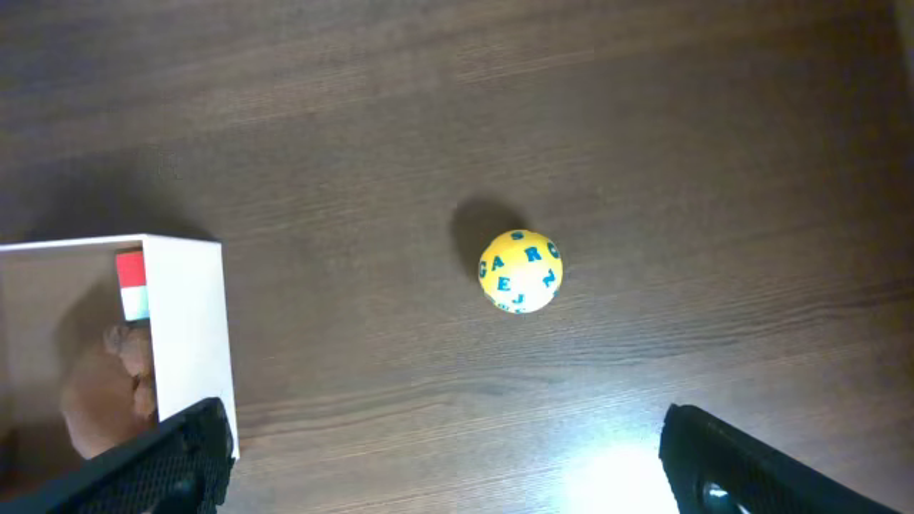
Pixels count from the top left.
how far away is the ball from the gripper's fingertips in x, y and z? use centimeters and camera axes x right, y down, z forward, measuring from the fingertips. (5.2, -3.2, 25.0)
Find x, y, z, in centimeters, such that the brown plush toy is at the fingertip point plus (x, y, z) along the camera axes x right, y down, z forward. (-24.7, 6.1, 23.6)
